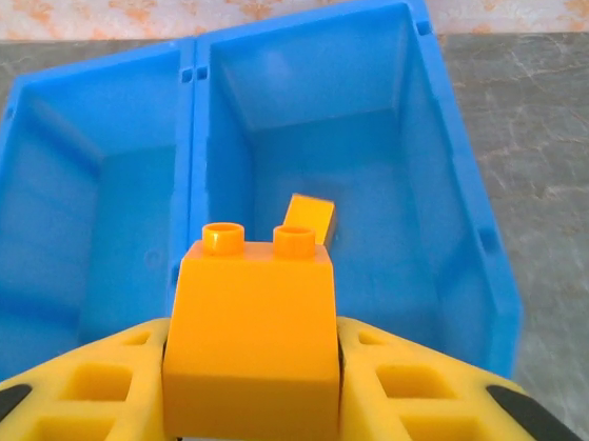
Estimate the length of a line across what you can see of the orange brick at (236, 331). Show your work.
Physical size ~ 3.1 cm
Opposite edges: (170, 329), (336, 335)
Size in pixels = sqrt((336 - 170)**2 + (335 - 329)**2) = 166 px
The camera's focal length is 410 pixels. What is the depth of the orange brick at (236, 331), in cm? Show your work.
Depth = focal length * physical size / size in pixels = 410 * 3.1 / 166 = 7.7 cm
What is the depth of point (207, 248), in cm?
9.0
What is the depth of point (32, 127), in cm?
31.8
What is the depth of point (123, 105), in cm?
34.0
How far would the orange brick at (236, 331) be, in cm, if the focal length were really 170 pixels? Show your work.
Depth = focal length * physical size / size in pixels = 170 * 3.1 / 166 = 3.2 cm
